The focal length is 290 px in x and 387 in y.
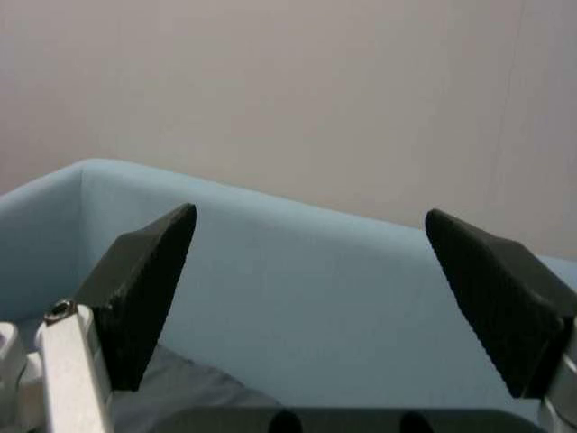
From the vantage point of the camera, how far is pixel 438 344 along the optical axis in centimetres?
60.2

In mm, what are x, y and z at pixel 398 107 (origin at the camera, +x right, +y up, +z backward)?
(269, 197, -691)

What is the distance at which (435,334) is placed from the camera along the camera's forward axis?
602 mm

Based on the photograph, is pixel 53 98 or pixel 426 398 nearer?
pixel 426 398

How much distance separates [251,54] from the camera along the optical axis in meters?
0.793

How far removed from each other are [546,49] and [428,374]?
56.1cm

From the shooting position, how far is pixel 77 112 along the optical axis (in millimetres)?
1047

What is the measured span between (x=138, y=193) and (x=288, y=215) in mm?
464

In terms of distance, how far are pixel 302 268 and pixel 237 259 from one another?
6.80 inches

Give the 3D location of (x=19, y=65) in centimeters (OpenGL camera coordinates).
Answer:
(-103.9, 44.6, -112.2)

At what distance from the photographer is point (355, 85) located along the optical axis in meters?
0.716

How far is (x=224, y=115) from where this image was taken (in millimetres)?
842

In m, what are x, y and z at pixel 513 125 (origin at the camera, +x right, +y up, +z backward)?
(0.494, 0.151, -0.625)

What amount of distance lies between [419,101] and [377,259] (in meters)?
0.298

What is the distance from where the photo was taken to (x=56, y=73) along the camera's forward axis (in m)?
1.061

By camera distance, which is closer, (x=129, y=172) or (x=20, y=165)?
(x=129, y=172)

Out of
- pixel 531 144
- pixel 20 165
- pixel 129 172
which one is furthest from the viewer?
pixel 20 165

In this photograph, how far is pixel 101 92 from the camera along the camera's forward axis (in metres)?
0.996

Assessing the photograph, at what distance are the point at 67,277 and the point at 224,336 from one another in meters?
0.567

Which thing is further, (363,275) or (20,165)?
(20,165)

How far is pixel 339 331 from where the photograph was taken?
67.2 centimetres

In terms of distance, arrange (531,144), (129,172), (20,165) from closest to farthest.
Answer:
(531,144)
(129,172)
(20,165)

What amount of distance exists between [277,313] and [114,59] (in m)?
0.826
